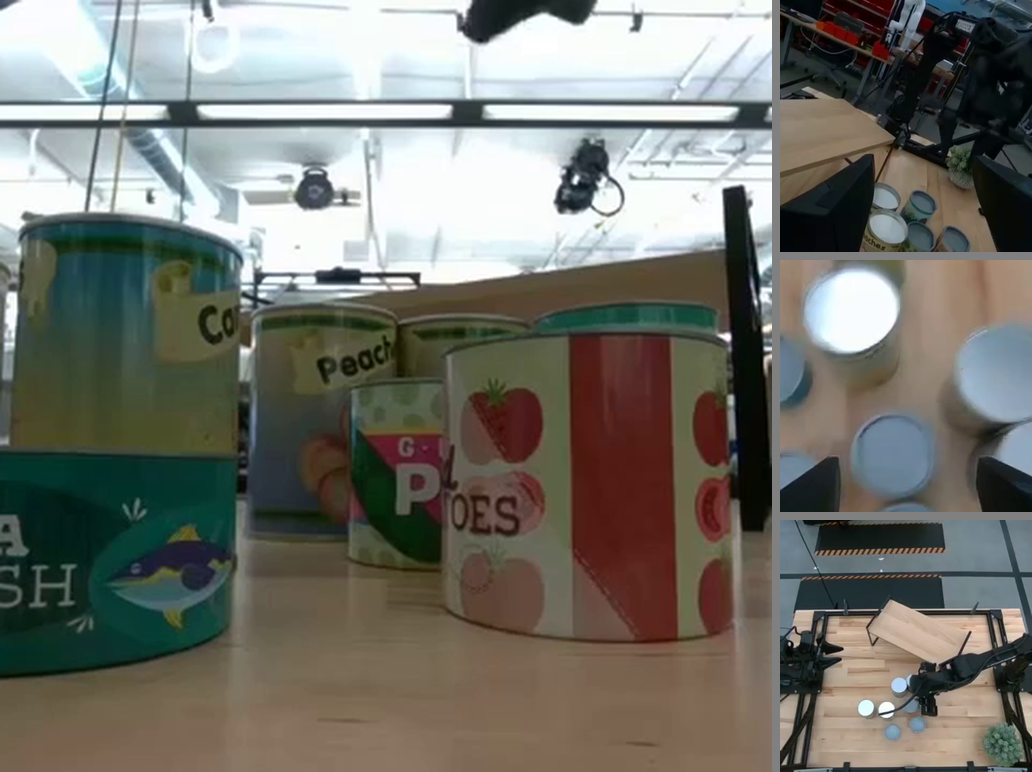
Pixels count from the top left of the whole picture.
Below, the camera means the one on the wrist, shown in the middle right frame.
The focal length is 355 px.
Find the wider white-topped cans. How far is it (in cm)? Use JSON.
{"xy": [851, 310], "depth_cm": 24.1}
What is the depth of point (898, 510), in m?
0.233
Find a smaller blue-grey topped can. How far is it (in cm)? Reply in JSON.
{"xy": [893, 453], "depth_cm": 26.7}
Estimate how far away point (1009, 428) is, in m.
0.235
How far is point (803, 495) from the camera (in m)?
0.077
